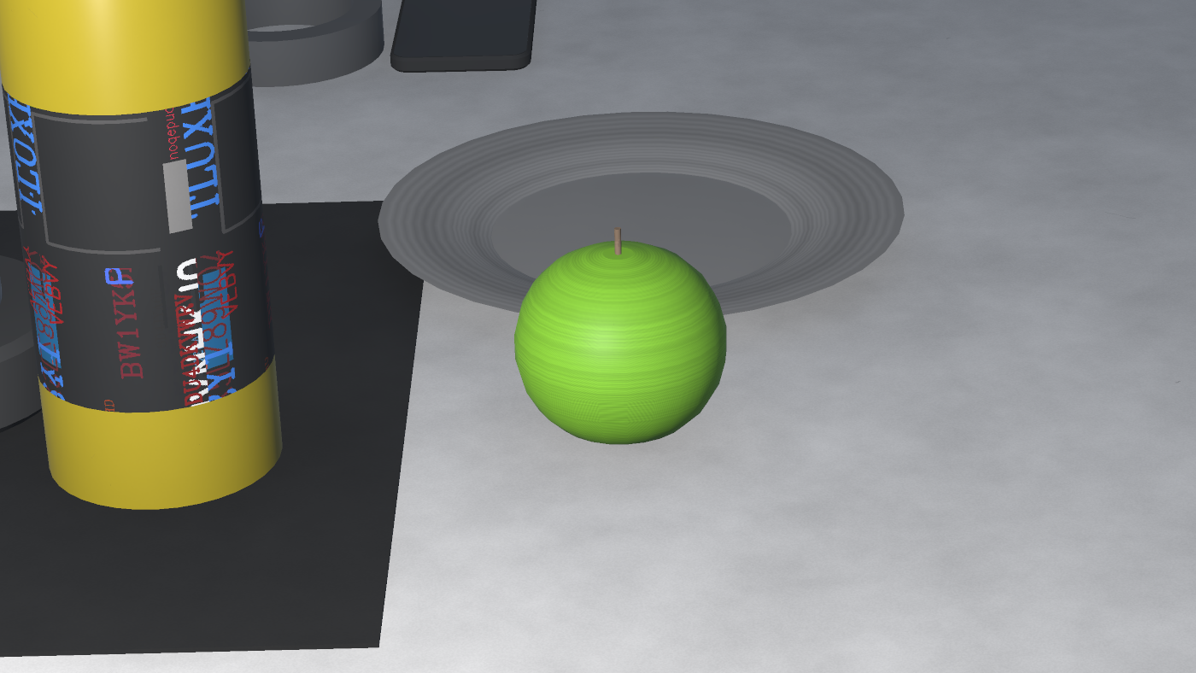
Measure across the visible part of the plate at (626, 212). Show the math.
Physical size ≈ 22.7 cm
Endpoints: (381, 209), (904, 216)
Size in pixels = √((904 - 381)² + (216 - 209)²) = 523 px
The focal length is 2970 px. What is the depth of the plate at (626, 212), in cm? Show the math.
Distance = focal length · physical size / size in pixels = 2970 · 22.7 / 523 = 128.9 cm
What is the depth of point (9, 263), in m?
1.205
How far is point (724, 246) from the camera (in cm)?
127.6
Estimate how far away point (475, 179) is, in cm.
133.2
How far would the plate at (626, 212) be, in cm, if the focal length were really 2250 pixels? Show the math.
Distance = focal length · physical size / size in pixels = 2250 · 22.7 / 523 = 97.7 cm
